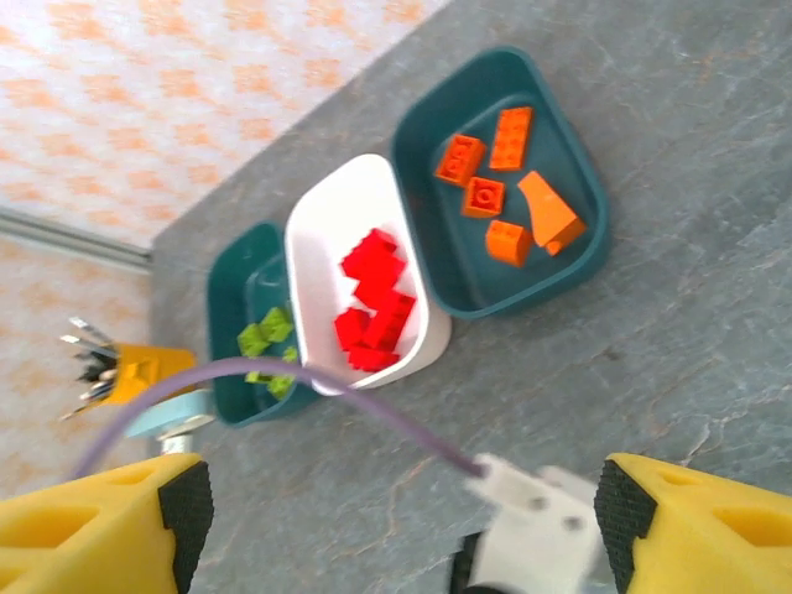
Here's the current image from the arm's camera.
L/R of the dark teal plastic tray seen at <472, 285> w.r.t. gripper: Right
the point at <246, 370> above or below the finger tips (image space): Above
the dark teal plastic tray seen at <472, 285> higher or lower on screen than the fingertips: Higher
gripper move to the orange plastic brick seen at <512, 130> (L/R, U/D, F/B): Right: 111 mm, up: 8 mm, forward: 434 mm
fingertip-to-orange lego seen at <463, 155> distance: 448 mm
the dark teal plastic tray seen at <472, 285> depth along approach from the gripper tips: 367 mm
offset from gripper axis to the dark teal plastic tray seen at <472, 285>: Right: 70 mm, down: 131 mm
